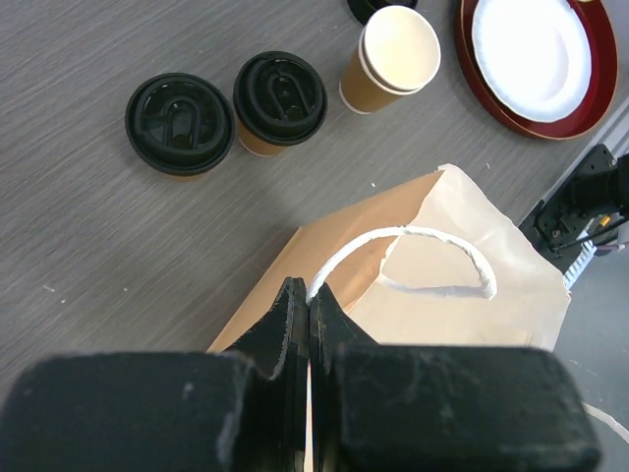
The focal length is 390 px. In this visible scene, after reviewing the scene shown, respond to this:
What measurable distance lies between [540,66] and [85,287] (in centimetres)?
65.1

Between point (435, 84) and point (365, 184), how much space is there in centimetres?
18.4

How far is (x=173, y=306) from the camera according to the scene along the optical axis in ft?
1.32

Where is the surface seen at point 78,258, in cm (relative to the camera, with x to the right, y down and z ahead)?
(-23.4, 2.0, 37.7)

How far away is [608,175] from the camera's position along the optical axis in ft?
1.73

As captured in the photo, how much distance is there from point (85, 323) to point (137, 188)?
0.468ft

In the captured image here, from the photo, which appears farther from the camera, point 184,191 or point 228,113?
point 184,191

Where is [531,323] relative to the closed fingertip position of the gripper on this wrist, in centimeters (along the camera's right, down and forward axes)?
(12.2, 2.8, 6.0)

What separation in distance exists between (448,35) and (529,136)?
0.18 meters

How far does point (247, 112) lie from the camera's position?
0.34 m

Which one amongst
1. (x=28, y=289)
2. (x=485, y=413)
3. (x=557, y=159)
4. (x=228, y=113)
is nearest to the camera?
(x=485, y=413)

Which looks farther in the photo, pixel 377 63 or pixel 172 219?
pixel 172 219

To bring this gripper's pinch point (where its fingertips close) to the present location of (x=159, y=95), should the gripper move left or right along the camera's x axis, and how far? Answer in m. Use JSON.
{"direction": "left", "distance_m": 0.124}

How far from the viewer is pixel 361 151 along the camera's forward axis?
0.48m

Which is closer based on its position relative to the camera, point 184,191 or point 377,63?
point 377,63

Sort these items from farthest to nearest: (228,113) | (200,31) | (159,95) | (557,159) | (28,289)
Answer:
(557,159) > (200,31) > (28,289) > (228,113) > (159,95)

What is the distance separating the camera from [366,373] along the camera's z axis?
3.3cm

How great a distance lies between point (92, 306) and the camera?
0.38m

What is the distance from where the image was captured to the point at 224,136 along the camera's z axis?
33.7 centimetres

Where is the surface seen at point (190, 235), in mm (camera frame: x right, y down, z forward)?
(-134, -3, 412)

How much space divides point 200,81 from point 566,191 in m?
0.54

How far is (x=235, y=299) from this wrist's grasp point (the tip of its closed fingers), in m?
0.29

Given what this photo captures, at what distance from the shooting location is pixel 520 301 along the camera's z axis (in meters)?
0.21

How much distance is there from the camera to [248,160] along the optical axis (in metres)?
0.44

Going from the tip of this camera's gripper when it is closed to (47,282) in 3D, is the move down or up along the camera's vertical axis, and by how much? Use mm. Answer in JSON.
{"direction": "down", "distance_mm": 25}

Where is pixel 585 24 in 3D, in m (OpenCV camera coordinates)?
(0.434, -0.344, 0.614)

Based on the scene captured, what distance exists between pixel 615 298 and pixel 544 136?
28.8cm
